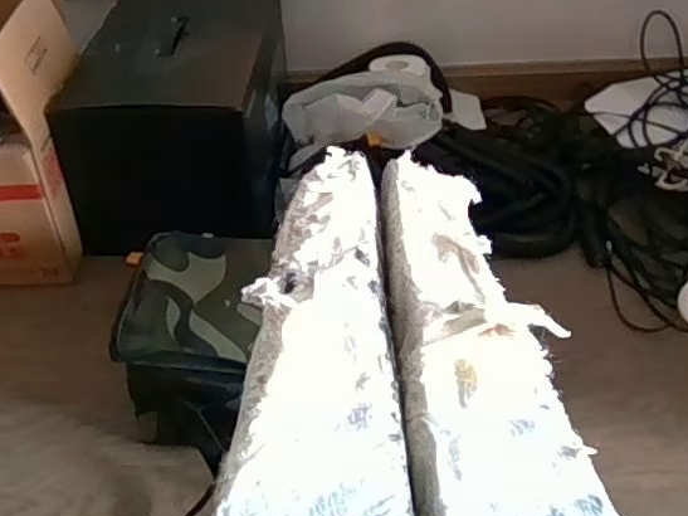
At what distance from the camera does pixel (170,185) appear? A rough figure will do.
about 1075 mm

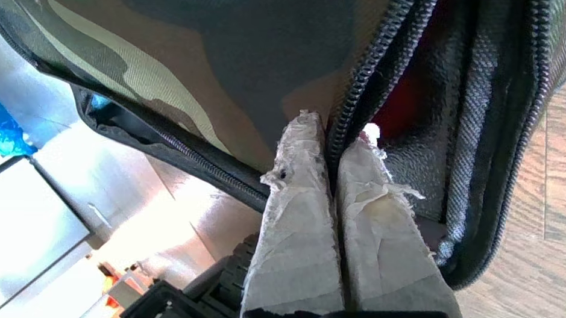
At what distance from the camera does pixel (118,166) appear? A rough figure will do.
about 1002 mm

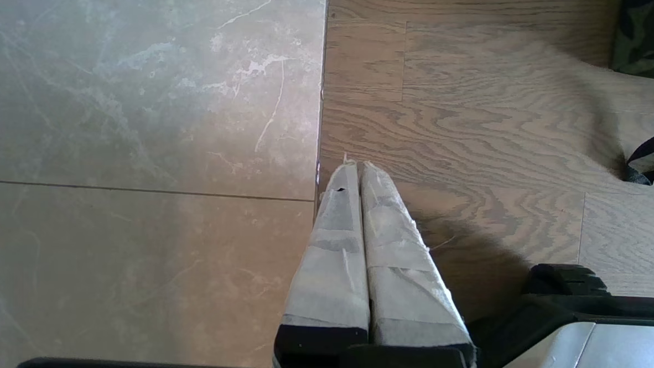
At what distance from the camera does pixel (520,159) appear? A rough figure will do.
about 585 mm

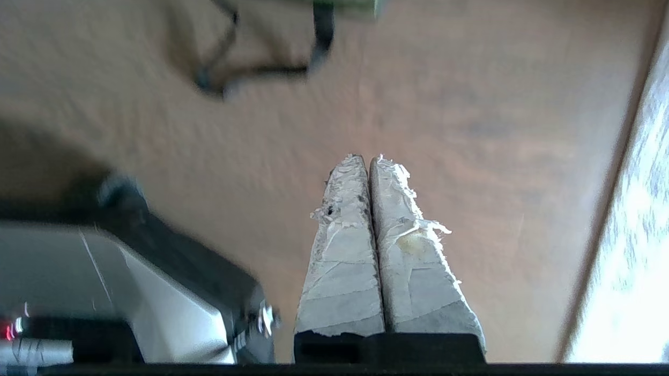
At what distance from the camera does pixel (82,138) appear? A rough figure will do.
about 566 mm

